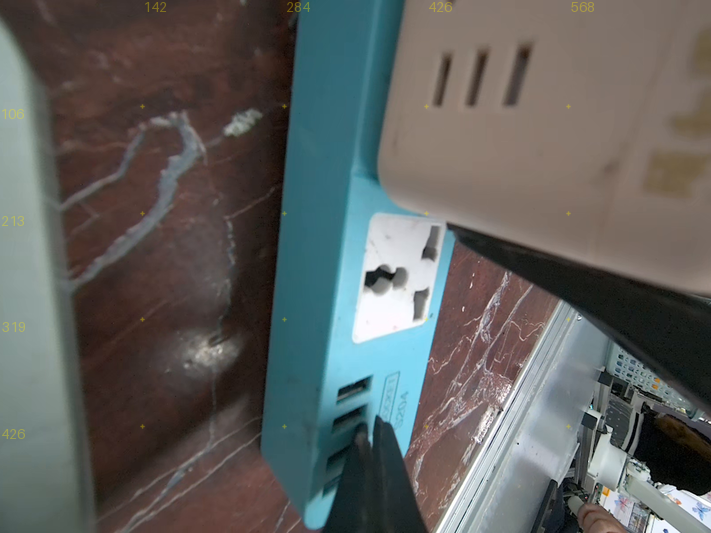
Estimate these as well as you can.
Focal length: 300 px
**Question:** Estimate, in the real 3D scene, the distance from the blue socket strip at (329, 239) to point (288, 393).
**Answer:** 4.8 centimetres.

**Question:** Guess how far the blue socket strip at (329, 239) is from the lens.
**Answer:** 7.4 centimetres.

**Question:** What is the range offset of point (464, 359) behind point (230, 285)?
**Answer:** 11.7 centimetres.

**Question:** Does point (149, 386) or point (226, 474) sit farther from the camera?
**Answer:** Point (226, 474).

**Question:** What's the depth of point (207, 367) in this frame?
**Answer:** 9.2 centimetres.

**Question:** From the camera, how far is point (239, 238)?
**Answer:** 9.0 centimetres.

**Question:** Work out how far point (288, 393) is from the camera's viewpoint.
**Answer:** 9.2 centimetres.

